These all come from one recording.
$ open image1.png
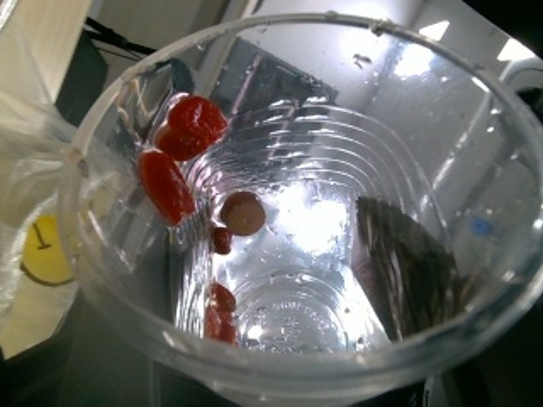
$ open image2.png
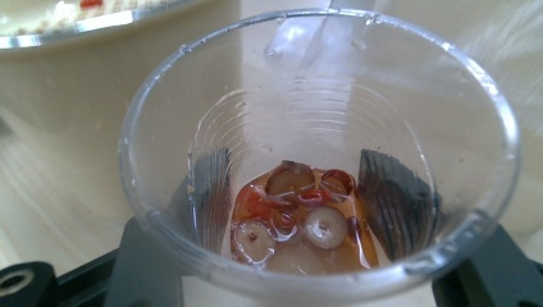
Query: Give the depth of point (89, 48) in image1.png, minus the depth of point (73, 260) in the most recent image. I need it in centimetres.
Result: 85.5 cm
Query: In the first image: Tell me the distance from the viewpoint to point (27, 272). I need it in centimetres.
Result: Approximately 26.8 cm
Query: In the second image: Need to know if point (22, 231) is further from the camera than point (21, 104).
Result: No
